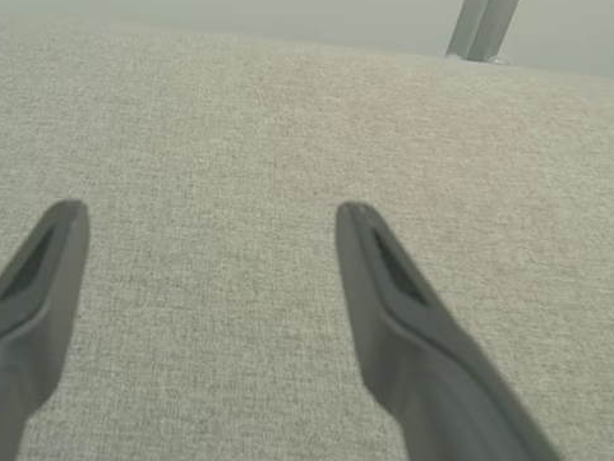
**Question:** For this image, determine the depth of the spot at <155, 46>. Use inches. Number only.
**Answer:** 14.7

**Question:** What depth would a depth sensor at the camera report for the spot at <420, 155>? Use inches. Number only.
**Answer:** 12.5

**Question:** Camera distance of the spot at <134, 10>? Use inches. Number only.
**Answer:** 27.6

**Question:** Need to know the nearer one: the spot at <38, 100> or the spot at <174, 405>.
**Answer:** spot at <174, 405>

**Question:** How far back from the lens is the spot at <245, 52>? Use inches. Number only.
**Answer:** 15.4

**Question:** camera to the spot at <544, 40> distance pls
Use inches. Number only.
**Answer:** 33.0

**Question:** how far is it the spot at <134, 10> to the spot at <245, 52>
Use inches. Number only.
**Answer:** 15.0

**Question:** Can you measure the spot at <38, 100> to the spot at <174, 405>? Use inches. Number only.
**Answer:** 7.4

